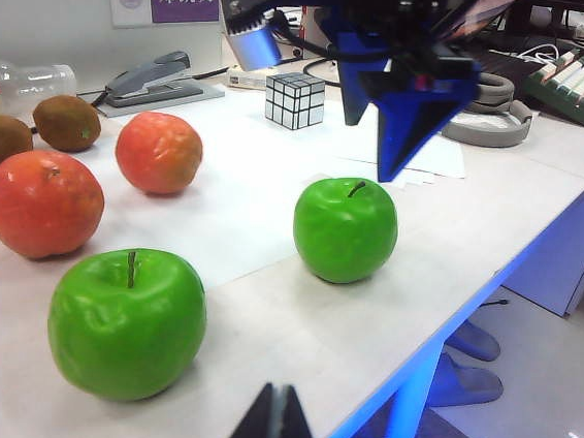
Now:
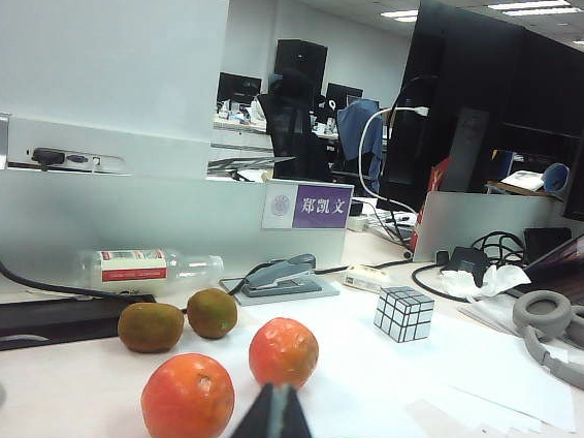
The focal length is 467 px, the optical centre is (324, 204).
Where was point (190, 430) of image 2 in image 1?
[50, 229]
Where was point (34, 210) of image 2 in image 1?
out of view
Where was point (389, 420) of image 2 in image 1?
[287, 195]
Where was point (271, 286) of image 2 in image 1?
[141, 93]
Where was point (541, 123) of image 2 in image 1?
out of view
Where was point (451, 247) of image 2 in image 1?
hidden
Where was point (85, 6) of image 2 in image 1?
out of view
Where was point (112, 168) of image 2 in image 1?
out of view
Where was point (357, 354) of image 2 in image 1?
[249, 145]
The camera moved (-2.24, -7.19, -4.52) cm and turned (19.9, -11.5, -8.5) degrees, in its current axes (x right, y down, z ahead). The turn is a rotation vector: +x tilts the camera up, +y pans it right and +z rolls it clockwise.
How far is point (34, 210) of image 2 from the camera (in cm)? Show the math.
Match in image 1: out of view, so can't triangulate
Depth by eye ≈ 61.2 cm
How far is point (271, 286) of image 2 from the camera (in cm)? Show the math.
Match in image 1: (141, 93)
Lens distortion: small
With the camera's turn undone = (141, 93) rotated by (-19.9, 11.5, 8.5) degrees = (252, 242)
Parallax in y = 242 - 286 = -44 px
Pixels from centre = 242 - 204 = 38 px
Depth = (focal length * move down - pixels from centre * move ahead) / parallax = (467 * (-7.19) - 38 * (-4.52)) / (-44) = (-3357.73 - (-171.76)) / (-44) = -3185.97 / (-44) = 72.4 cm
